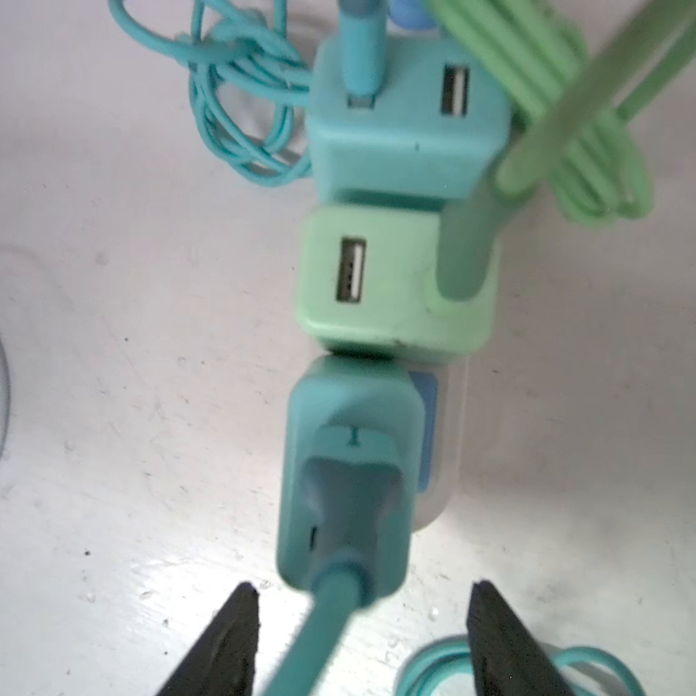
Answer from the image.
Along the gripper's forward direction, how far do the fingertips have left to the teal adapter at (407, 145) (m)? Around 0.028 meters.
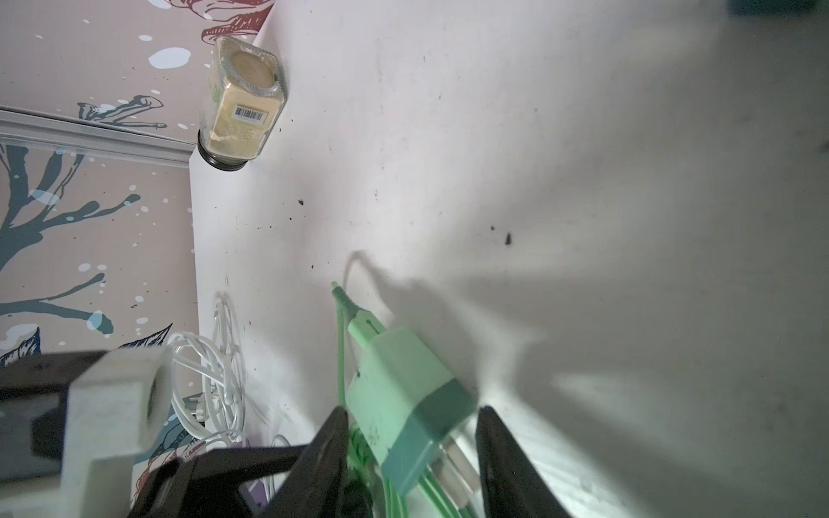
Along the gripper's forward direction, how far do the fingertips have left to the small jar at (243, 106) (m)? Around 0.179 meters.
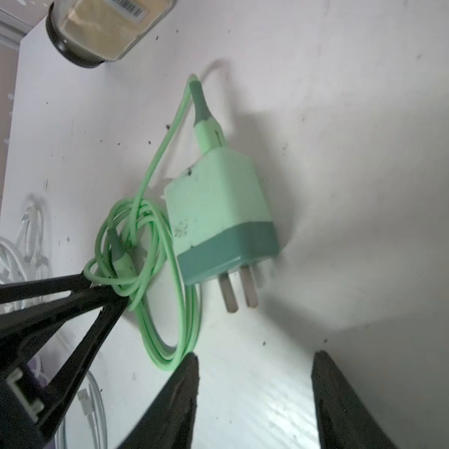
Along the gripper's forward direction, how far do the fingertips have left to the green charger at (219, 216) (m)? Around 0.025 meters.
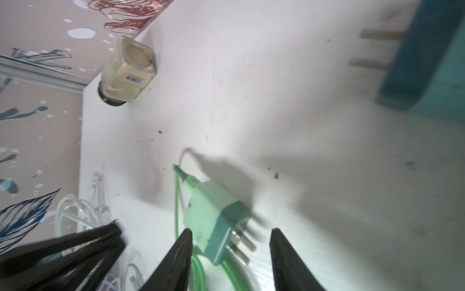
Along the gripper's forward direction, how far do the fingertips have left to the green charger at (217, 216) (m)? Around 0.019 meters.
